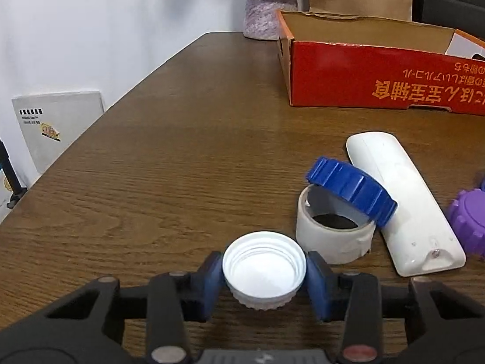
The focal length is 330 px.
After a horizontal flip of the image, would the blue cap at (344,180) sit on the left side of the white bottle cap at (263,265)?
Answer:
yes
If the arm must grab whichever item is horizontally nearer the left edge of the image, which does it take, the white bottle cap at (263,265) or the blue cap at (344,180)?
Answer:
the white bottle cap
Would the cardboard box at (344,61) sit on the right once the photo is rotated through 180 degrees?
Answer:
no
